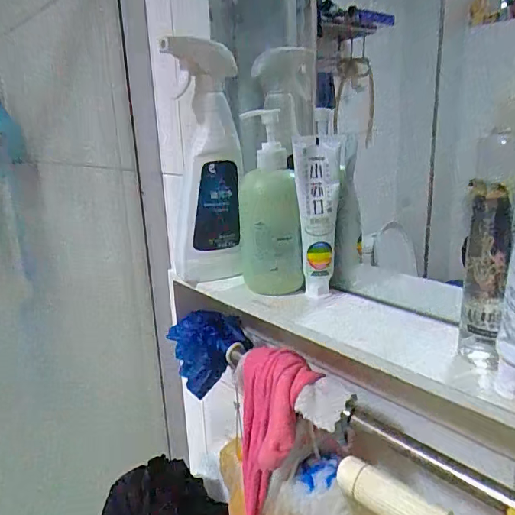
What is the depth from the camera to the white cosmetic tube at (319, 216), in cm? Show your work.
Opposite edges: (316, 136), (316, 298)
Physical size parallel to the image plane ~ 16.7 cm
Apparent size = 298 - 136 = 162 px
Focal length ~ 450 px
Depth = focal length * physical size / apparent size = 450 * 16.7 / 162 = 46.4 cm
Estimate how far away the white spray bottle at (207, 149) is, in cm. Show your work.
Opposite edges: (196, 37), (214, 280)
Physical size parallel to the image plane ~ 28.9 cm
Apparent size = sqrt((214 - 196)**2 + (280 - 37)**2) = 244 px
Depth = focal length * physical size / apparent size = 450 * 28.9 / 244 = 53.3 cm
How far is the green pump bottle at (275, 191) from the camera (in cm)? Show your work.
Opposite edges: (262, 109), (274, 296)
Physical size parallel to the image plane ~ 19.9 cm
Apparent size = sqrt((274 - 262)**2 + (296 - 109)**2) = 187 px
Depth = focal length * physical size / apparent size = 450 * 19.9 / 187 = 47.9 cm
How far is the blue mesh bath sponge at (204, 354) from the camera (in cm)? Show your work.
Opposite edges: (238, 317), (181, 377)
Physical size parallel to the image plane ~ 10.3 cm
Apparent size = sqrt((238 - 181)**2 + (377 - 317)**2) = 83 px
Depth = focal length * physical size / apparent size = 450 * 10.3 / 83 = 55.8 cm
